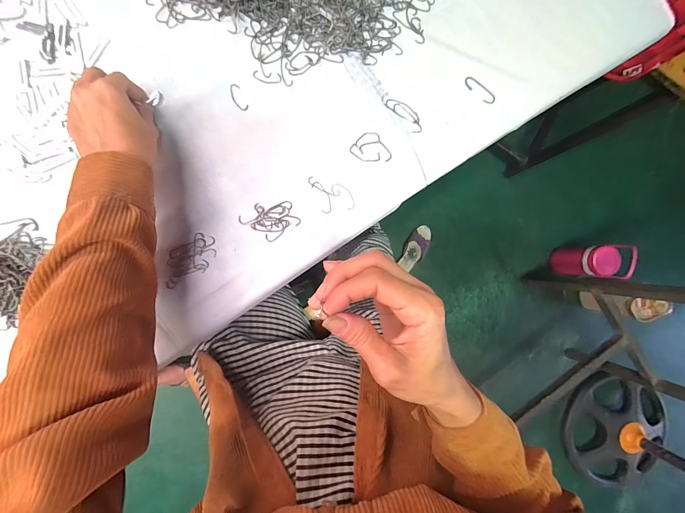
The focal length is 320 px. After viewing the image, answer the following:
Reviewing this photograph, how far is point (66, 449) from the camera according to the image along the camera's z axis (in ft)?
0.645

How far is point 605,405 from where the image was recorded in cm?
126.4

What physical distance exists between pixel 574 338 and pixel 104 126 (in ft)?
5.271

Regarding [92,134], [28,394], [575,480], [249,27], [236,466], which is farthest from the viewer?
[575,480]

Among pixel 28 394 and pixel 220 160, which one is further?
pixel 220 160

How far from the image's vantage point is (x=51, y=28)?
34.9 cm

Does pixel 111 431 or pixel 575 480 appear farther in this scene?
pixel 575 480

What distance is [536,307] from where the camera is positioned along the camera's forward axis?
130.9 centimetres

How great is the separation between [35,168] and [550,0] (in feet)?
2.261

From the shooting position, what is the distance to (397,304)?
20.1 centimetres

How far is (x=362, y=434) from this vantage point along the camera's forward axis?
1.090 feet

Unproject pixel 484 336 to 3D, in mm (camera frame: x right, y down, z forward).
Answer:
(562, 318, 1248)

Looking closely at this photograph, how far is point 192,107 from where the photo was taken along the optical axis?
37.4 centimetres

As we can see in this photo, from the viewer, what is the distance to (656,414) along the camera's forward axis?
54.12 inches

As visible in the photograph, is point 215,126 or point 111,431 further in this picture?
point 215,126

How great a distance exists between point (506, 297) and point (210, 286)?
4.045 feet

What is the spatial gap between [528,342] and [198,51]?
1435 mm

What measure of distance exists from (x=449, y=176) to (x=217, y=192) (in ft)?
3.427

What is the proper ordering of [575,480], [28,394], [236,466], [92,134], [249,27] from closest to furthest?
1. [28,394]
2. [92,134]
3. [236,466]
4. [249,27]
5. [575,480]

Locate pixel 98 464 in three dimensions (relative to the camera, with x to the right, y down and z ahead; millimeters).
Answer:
(-161, 137, 208)

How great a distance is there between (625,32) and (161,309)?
2.359ft

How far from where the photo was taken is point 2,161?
341mm

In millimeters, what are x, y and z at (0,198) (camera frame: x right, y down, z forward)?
(-373, -63, 345)
